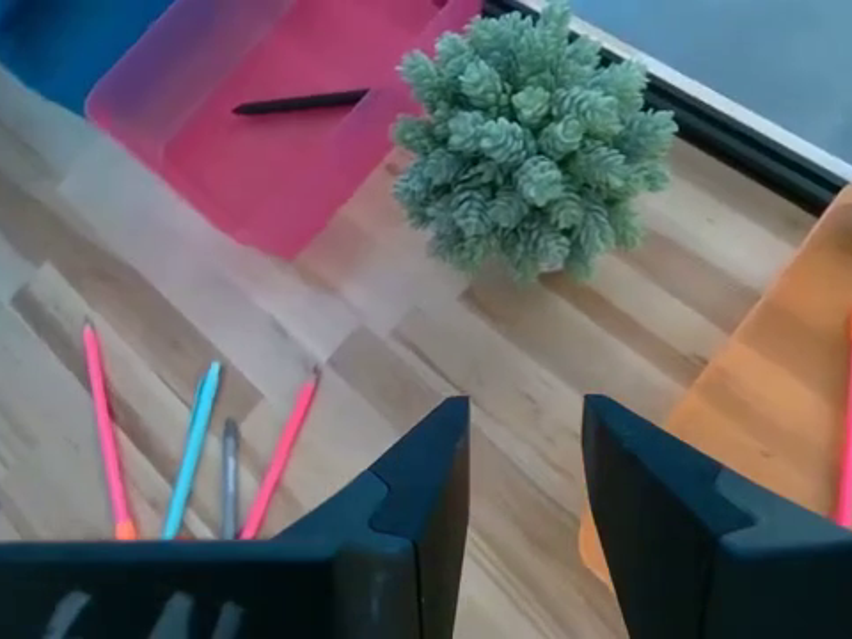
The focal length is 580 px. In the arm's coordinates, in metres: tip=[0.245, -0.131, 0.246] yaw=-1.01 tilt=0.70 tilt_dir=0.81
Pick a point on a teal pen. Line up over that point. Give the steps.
Teal pen: pixel (208, 389)
Spot straight below the gripper: (579, 478)
Error right in the image ~ -0.254 m
Error up in the image ~ 0.059 m
Image right, in the arm's axes = (cos(yaw), sin(yaw)) = (cos(-1.01), sin(-1.01)) = (0.532, -0.847)
Image up, in the arm's axes = (-sin(yaw), cos(yaw)) = (0.847, 0.532)
Move = error right * image right + error up * image up = -0.254 * (0.532, -0.847) + 0.059 * (0.847, 0.532) = (-0.085, 0.247) m
Target = tip + move = (0.245, -0.131) + (-0.085, 0.247) = (0.160, 0.116) m
Distance to move = sqrt((-0.085)**2 + 0.247**2) = 0.261 m
Already lined up (within 0.02 m)? 0.261 >= 0.02, so no
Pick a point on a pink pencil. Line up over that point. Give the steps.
Pink pencil: pixel (295, 423)
Spot straight below the gripper: (579, 478)
Error right in the image ~ -0.187 m
Error up in the image ~ 0.036 m
Image right, in the arm's axes = (cos(yaw), sin(yaw)) = (cos(-1.01), sin(-1.01)) = (0.532, -0.847)
Image up, in the arm's axes = (-sin(yaw), cos(yaw)) = (0.847, 0.532)
Move = error right * image right + error up * image up = -0.187 * (0.532, -0.847) + 0.036 * (0.847, 0.532) = (-0.069, 0.178) m
Target = tip + move = (0.245, -0.131) + (-0.069, 0.178) = (0.176, 0.047) m
Distance to move = sqrt((-0.069)**2 + 0.178**2) = 0.191 m
Already lined up (within 0.02 m)? 0.191 >= 0.02, so no
